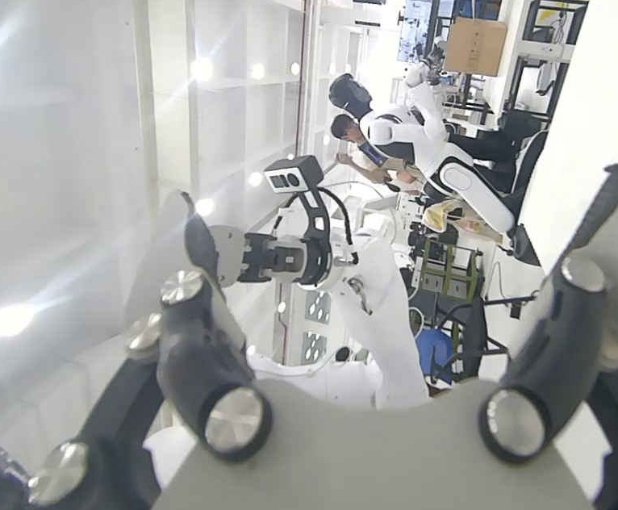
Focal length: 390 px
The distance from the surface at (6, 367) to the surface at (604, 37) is 4.79 meters.
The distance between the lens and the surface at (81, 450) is 0.08 meters.
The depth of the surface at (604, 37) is 0.35 meters.
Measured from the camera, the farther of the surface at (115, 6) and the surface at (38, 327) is the surface at (38, 327).
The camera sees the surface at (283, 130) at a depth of 5.85 meters.
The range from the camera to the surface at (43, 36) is 3.23 meters.
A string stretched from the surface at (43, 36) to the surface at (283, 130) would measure 3.20 meters.
